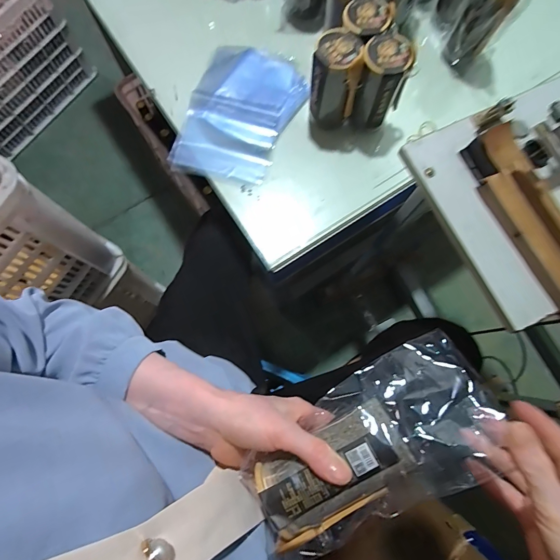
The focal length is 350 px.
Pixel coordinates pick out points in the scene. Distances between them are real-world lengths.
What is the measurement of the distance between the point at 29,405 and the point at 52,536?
84 mm

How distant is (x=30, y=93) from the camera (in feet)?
3.774

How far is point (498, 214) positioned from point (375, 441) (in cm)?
29.7

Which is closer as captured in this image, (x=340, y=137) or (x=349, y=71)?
(x=349, y=71)

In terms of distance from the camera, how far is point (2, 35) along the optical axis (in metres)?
1.005

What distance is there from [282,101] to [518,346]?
0.997 metres

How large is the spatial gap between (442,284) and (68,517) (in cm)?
111.7

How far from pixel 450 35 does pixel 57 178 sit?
3.893 ft

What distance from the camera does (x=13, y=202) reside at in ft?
1.546

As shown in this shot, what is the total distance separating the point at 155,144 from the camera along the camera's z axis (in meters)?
1.054

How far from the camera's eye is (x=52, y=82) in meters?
1.188

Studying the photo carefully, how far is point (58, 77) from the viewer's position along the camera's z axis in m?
1.196

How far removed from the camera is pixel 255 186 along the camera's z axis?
1.902 ft

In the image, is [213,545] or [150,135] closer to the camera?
[213,545]

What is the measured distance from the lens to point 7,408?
222 millimetres

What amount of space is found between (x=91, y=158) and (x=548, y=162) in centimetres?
130.8

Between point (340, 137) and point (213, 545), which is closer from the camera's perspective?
point (213, 545)

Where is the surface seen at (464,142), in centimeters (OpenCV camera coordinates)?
(22.3, -16.7, 42.5)

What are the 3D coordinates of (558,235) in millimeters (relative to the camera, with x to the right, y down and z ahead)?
(296, -47, 373)

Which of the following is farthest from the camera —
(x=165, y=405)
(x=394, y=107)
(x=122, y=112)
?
(x=122, y=112)

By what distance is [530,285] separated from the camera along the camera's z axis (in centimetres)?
39.0

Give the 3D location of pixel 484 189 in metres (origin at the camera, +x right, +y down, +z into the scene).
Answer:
(0.239, -0.106, 0.410)

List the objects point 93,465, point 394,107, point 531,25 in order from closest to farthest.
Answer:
point 93,465, point 394,107, point 531,25
